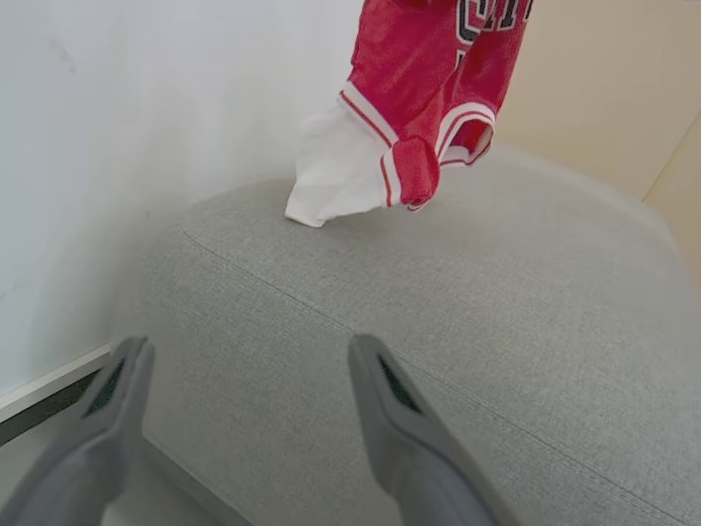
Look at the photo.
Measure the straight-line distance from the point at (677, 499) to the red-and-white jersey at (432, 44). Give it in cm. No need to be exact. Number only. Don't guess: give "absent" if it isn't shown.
36
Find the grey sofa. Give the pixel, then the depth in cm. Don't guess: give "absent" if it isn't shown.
(446, 331), 39 centimeters
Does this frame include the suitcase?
nope
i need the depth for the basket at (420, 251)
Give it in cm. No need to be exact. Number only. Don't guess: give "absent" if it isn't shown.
absent
